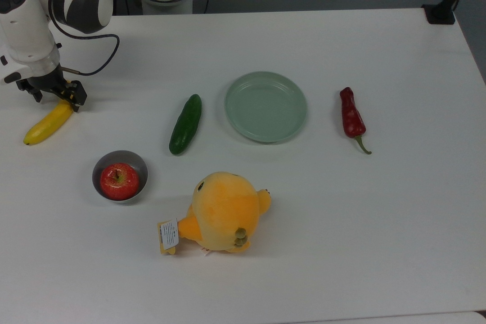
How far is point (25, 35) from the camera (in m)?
0.681
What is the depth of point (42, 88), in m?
0.834
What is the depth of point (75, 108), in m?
0.938
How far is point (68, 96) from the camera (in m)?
0.898
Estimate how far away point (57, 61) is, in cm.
79.0
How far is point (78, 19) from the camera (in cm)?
71.2
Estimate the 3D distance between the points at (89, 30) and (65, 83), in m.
0.171
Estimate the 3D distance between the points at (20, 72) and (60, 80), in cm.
9.6
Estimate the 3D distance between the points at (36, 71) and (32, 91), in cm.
15.3
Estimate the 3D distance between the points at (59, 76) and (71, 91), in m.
0.042
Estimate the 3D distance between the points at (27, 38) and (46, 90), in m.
0.215
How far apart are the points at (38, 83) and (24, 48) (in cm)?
11.9
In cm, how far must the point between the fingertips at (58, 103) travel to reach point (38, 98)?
4.4
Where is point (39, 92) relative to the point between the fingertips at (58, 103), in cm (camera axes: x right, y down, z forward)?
-4.0, -2.3, -1.1
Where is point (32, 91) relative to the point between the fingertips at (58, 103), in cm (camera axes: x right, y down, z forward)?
-4.0, -2.0, -5.1
